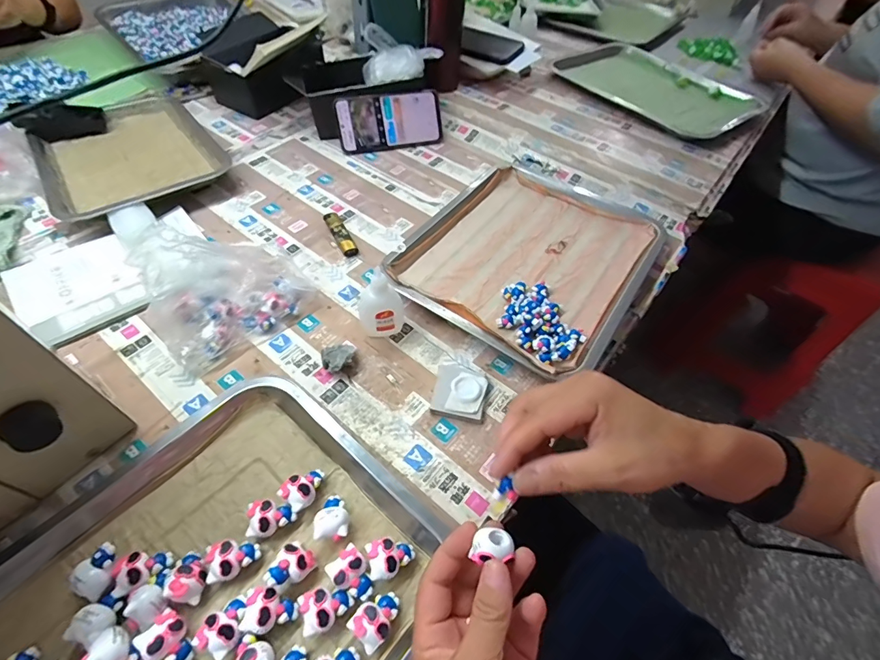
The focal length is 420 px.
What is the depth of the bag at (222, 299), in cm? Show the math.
Edge pixels: (155, 334), (287, 258)
Physical size parallel to the image plane: about 15.6 cm
Size in pixels = sqrt((287 - 155)^2 + (334 - 258)^2) = 152 px
Depth = focal length * physical size / size in pixels = 420 * 15.6 / 152 = 43.1 cm
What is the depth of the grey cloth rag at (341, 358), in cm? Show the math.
Edge pixels: (320, 356), (356, 356)
Physical size parallel to the image plane: about 3.6 cm
Size in pixels = 356 - 320 = 36 px
Depth = focal length * physical size / size in pixels = 420 * 3.6 / 36 = 42.0 cm
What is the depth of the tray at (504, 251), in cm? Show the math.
Edge pixels: (419, 228), (612, 340)
Physical size parallel to the image plane: about 28.2 cm
Size in pixels = sqrt((612 - 419)^2 + (340 - 228)^2) = 223 px
Depth = focal length * physical size / size in pixels = 420 * 28.2 / 223 = 53.1 cm
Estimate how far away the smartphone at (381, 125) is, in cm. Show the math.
Edge pixels: (338, 128), (440, 116)
Physical size parallel to the image plane: about 16.5 cm
Size in pixels = sqrt((440 - 338)^2 + (128 - 116)^2) = 103 px
Depth = focal length * physical size / size in pixels = 420 * 16.5 / 103 = 67.3 cm
